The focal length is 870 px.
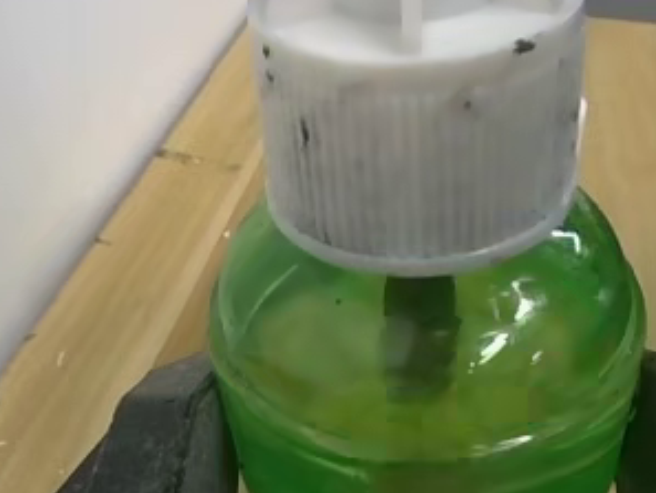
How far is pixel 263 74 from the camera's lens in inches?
2.68

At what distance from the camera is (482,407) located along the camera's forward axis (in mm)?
71

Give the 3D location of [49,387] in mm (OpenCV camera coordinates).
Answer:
(-103, 53, 326)

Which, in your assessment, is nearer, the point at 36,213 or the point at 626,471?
the point at 626,471

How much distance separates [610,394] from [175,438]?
3.8cm

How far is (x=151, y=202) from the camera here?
0.424 metres

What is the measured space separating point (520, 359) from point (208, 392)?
0.103 feet

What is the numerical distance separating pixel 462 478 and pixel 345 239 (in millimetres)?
23

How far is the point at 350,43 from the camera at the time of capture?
2.46 inches

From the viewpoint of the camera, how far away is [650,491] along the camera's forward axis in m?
0.081

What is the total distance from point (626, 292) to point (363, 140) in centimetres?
3.2

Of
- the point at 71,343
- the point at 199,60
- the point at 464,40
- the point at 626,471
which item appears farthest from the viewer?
the point at 199,60

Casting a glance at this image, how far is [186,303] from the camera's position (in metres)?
0.362

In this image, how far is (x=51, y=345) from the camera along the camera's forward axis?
0.346 m

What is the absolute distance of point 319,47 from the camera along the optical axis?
0.206 feet

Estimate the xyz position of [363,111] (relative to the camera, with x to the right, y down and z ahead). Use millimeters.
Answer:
(2, -9, 62)

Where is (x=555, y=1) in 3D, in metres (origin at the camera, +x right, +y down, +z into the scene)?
(0.016, -0.018, 0.064)

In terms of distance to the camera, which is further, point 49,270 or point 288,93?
point 49,270

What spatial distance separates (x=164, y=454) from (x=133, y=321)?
0.945 ft

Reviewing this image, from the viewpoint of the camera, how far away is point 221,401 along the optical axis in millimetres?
86

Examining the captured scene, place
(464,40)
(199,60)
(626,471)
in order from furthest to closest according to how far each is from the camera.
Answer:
(199,60)
(626,471)
(464,40)
